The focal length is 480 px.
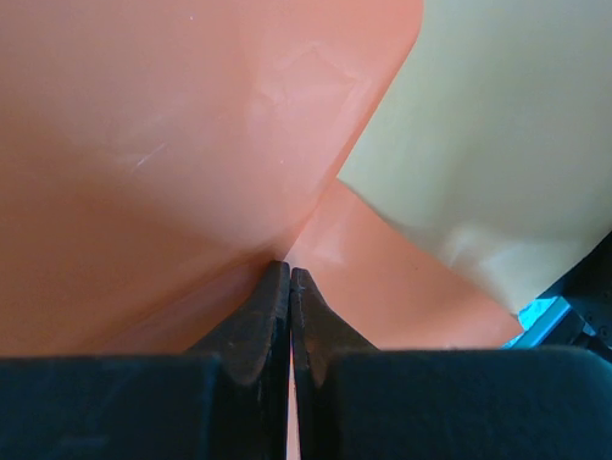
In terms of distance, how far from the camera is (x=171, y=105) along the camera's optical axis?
111 mm

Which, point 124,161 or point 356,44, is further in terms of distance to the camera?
point 356,44

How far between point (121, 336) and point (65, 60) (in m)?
0.072

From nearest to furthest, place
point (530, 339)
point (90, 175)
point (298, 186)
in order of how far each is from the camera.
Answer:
point (90, 175) → point (298, 186) → point (530, 339)

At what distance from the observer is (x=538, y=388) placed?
0.108 ft

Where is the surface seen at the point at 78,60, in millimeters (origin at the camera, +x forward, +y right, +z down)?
(95, -47, -35)

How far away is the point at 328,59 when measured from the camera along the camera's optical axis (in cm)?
13.6

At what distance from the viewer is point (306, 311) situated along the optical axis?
0.334 ft

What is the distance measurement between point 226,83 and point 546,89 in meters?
0.154

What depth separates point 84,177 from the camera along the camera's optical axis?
105mm

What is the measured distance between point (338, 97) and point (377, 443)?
0.126m

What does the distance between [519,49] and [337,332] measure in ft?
0.500

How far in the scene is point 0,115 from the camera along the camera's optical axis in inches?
3.55

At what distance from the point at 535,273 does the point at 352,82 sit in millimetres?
154

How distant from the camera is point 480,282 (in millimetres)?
231

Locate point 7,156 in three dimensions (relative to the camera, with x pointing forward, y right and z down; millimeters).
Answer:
(94, -61, -15)

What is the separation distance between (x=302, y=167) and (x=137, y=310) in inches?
2.48

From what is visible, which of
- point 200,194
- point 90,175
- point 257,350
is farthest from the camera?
point 200,194

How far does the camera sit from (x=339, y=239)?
0.165m

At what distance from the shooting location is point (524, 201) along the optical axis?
0.231 m

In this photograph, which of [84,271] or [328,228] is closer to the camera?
[84,271]

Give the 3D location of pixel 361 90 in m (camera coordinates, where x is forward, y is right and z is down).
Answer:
(0.149, 0.017, -0.044)

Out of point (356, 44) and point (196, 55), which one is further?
point (356, 44)
